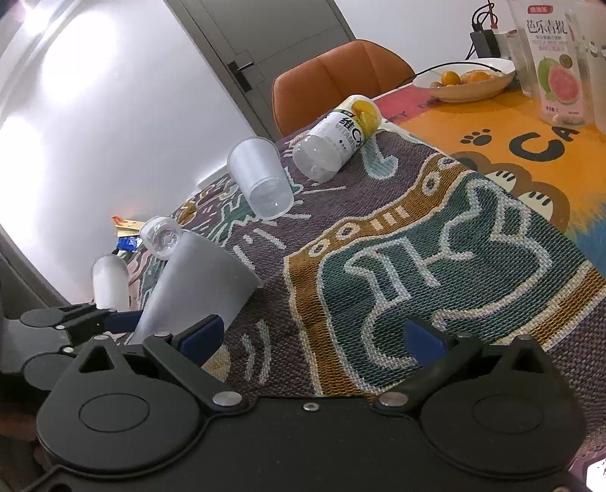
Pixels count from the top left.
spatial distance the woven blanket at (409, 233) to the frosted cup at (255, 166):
8.6 in
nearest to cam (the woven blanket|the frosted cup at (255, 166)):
the woven blanket
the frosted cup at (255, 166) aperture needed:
2.3 in
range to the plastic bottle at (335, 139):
12.3 in
